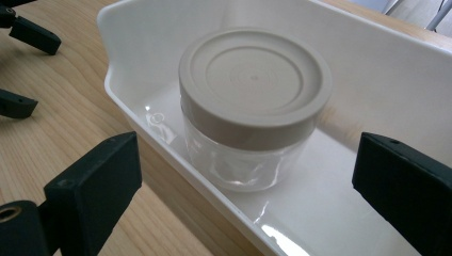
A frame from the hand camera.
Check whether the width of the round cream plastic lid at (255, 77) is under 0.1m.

Yes.

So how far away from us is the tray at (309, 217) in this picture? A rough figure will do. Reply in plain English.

The tray at (309, 217) is at a depth of 16cm.

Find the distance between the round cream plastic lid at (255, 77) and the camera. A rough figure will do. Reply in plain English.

The round cream plastic lid at (255, 77) is at a depth of 13cm.

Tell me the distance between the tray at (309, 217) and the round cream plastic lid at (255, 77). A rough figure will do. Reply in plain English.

The vector from the tray at (309, 217) to the round cream plastic lid at (255, 77) has a length of 11cm.

